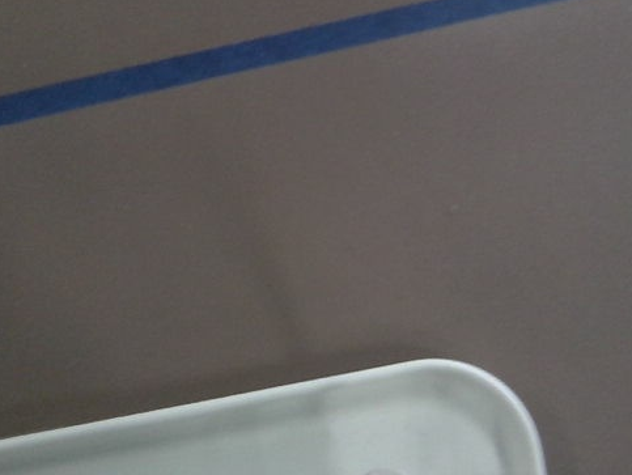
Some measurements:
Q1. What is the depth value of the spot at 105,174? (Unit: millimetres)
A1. 205 mm

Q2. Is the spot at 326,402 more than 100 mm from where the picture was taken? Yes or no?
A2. yes

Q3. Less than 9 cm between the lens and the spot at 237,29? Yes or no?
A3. no

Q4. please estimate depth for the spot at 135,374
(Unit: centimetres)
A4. 19.5 cm

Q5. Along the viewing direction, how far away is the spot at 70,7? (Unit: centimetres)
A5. 21.4 cm

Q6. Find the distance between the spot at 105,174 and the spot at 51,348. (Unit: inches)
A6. 2.3 in

